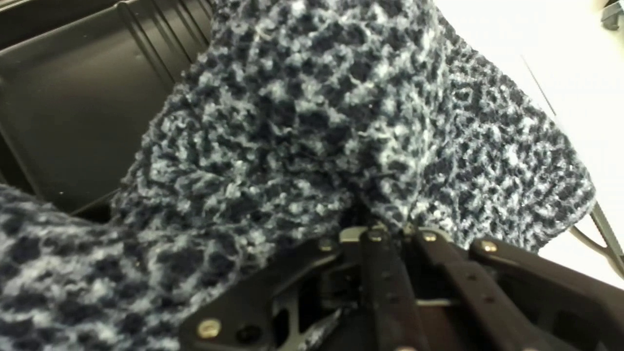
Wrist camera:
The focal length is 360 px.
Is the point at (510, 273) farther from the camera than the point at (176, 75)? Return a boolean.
False
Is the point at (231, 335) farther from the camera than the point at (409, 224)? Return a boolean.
False
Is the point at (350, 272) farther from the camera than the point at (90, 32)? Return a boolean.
False
